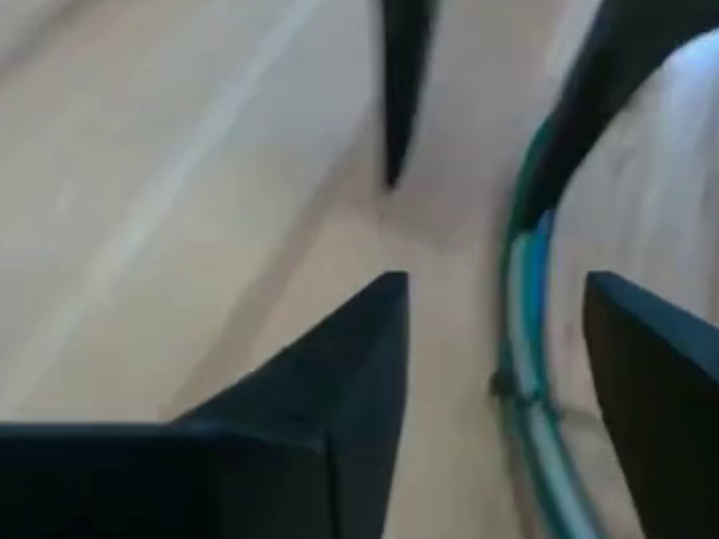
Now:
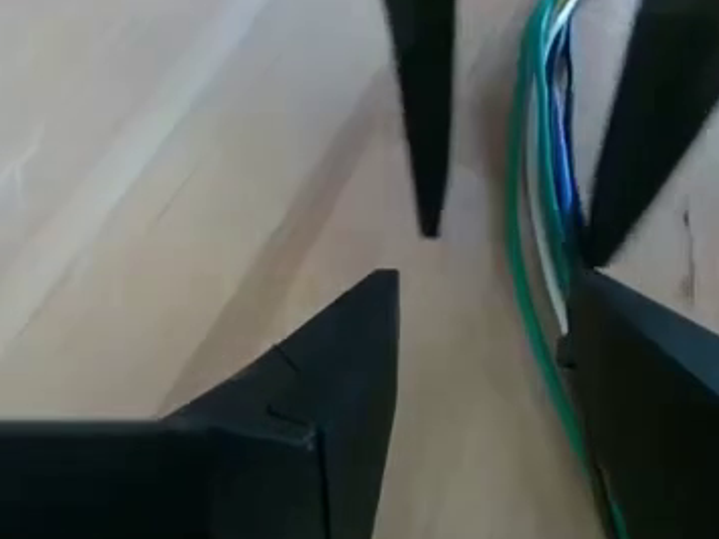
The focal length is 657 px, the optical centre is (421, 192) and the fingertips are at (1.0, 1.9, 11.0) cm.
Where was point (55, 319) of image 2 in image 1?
[84, 343]
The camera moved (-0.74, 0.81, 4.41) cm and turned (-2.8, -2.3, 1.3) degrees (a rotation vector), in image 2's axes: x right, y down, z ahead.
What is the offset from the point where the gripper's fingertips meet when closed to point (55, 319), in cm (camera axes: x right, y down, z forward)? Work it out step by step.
Match in image 1: (84, 343)
Lens distortion: small
With the camera's turn undone = (84, 343) rotated by (2.8, 2.3, -1.3) degrees = (123, 314)
Disparity in x = 123 - 55 = 68 px
Pixels from centre = 123 - 421 = -298 px
Depth = (focal length · move right - pixels from centre · move ahead) / disparity = (657 · (-0.74) - (-298) · 4.41) / 68 = (-486.18 - (-1314.18)) / 68 = 828 / 68 = 12.2 cm
Right of the camera = (x - centre x) · depth / focal length = (55 - 421) · 12.2 / 657 = -6.8 cm
Down from the camera = (y - centre y) · depth / focal length = (319 - 192) · 12.2 / 657 = 2.4 cm
From the fingertips = (right, down, depth) - fingertips = (-6.8, 2.4, 12.2) - (1.0, 1.9, 11.0) = (-7.8, 0.5, 1.2) cm
Between the fingers? no
